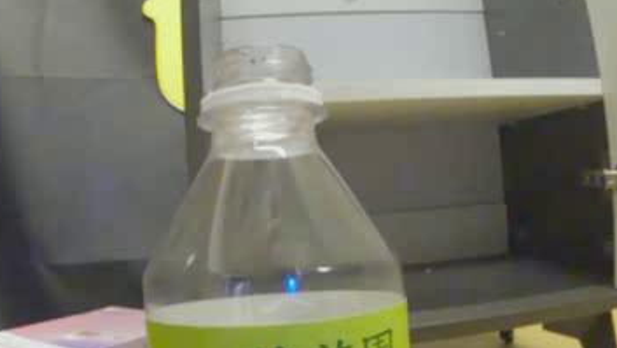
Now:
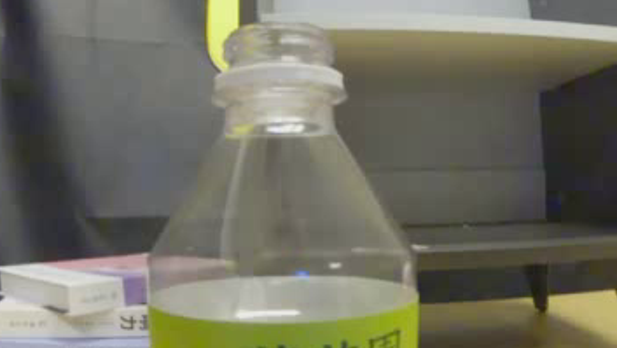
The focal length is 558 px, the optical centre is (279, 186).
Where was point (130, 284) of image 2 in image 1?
out of view
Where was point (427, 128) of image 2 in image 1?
[385, 171]
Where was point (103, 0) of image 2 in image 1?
[48, 35]
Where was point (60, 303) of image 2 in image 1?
out of view
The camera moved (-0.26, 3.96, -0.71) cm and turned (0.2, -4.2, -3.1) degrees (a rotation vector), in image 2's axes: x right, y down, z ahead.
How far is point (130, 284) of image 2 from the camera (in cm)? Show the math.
Match in image 1: out of view, so can't triangulate
Depth ≈ 29.6 cm
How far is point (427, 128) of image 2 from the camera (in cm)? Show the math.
Match in image 1: (385, 171)
Lens distortion: too large to triangulate
Depth ≈ 37.1 cm
